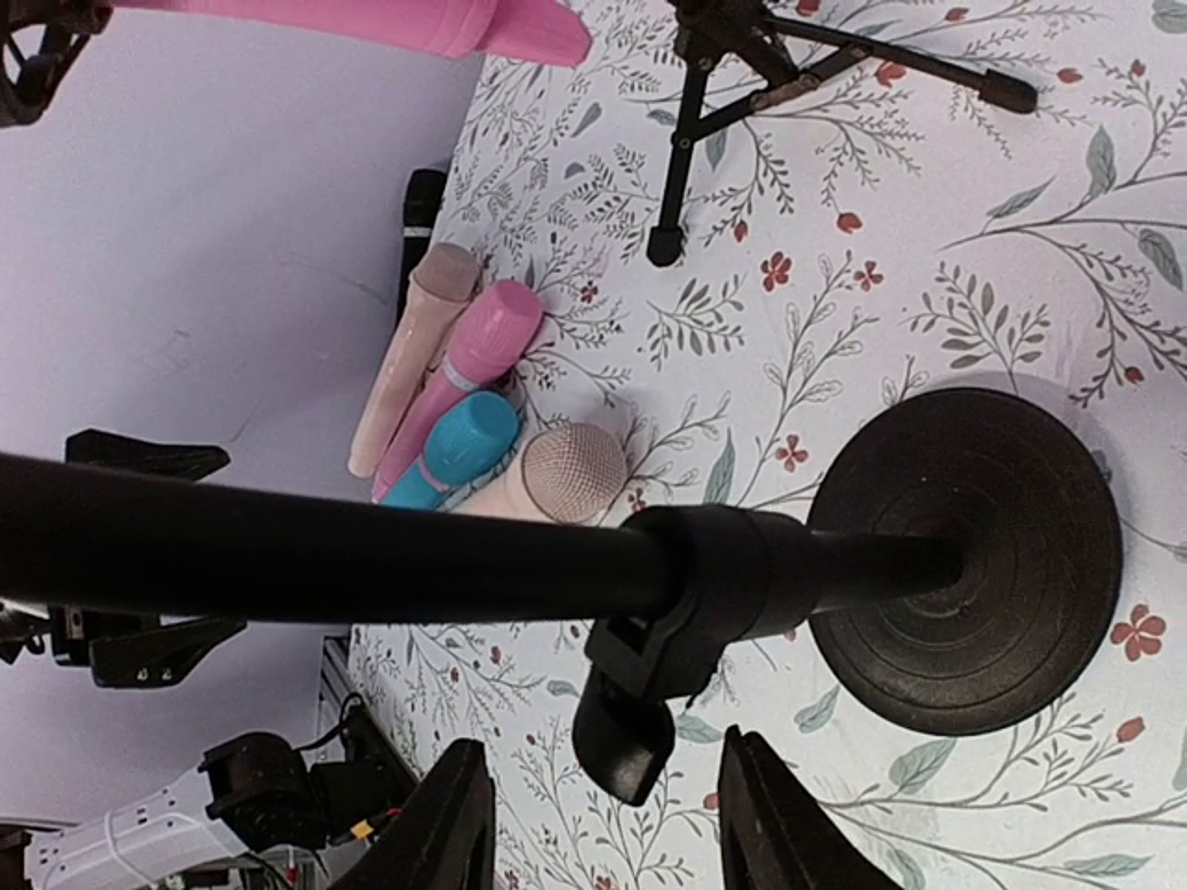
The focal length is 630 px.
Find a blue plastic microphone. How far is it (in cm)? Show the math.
Position in the image: (475, 431)
Endpoints: (429, 436), (472, 480)
Span in pixels = √((472 − 429)² + (480 − 436)²) = 62 px
Actual span ≈ 3.8 cm
Depth = focal length × actual span ÷ span in pixels = 630 × 3.8 ÷ 62 = 38.6 cm
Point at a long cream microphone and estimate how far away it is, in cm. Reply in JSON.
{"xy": [442, 279], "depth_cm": 43.3}
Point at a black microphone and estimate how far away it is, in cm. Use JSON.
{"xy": [427, 184], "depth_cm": 58.2}
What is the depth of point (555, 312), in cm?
37.9
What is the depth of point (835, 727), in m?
0.203
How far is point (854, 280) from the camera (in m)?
0.226
